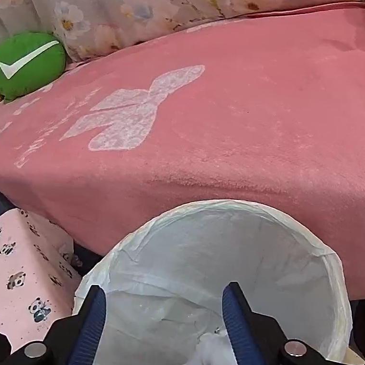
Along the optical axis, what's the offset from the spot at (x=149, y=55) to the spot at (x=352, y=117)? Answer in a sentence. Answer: That's about -18 inches.
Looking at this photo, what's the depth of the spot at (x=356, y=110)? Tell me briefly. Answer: Close to 12 inches.
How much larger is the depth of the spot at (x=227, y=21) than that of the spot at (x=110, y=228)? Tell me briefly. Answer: Roughly 12 inches farther from the camera.
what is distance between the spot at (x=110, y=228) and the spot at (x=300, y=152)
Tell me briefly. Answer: ~13 inches
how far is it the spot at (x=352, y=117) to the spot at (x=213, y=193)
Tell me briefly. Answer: Around 7 inches.
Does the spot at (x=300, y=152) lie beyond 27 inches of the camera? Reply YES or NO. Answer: NO
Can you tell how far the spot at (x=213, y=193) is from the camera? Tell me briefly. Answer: About 13 inches from the camera.
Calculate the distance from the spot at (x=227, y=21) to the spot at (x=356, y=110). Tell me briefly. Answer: Close to 25 inches.
